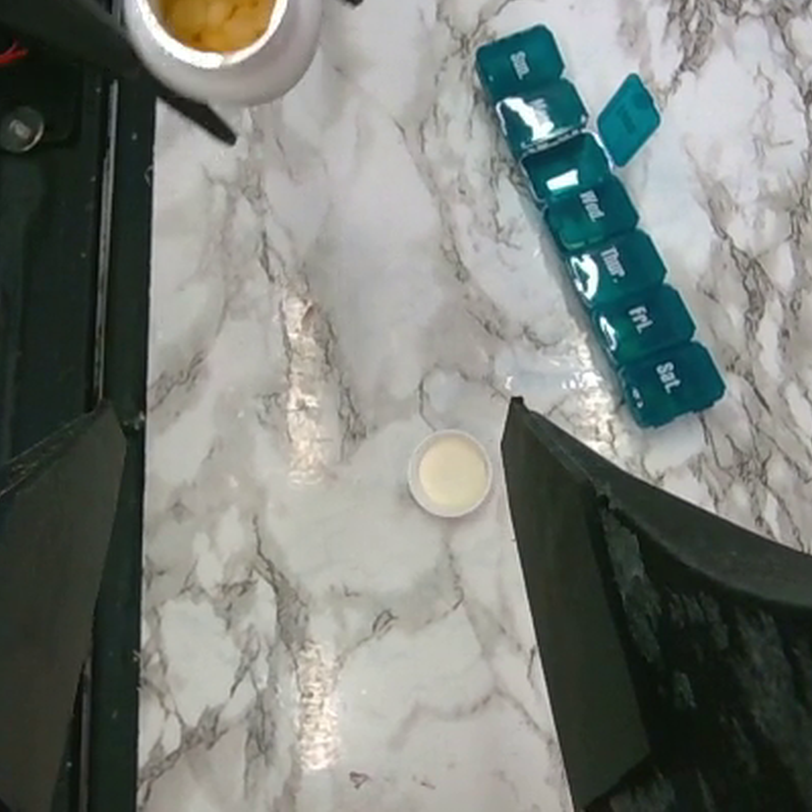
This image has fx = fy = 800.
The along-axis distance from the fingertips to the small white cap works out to 11.1 centimetres.
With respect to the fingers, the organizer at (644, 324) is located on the right.
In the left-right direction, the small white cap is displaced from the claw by 5.7 centimetres right.
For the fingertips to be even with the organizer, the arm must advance 14.8 centimetres.
